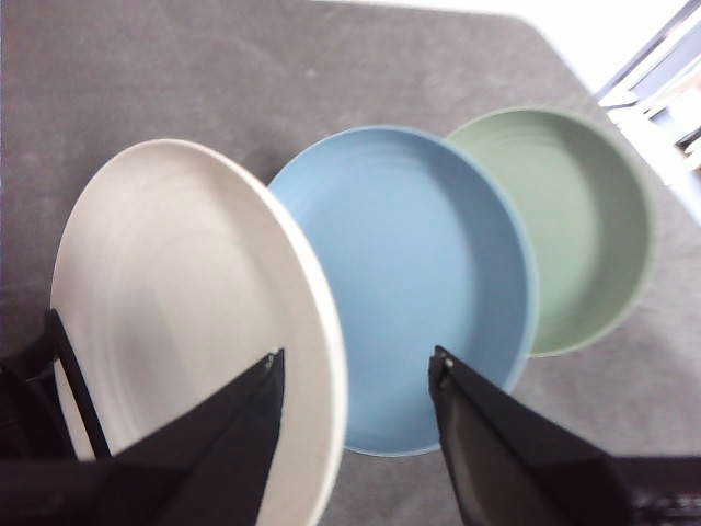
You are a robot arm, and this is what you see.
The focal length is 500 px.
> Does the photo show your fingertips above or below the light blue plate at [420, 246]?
below
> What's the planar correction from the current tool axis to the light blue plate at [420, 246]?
39 mm to the right, then 28 mm down
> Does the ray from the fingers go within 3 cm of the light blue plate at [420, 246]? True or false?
false
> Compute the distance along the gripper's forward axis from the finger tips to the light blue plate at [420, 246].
183 mm
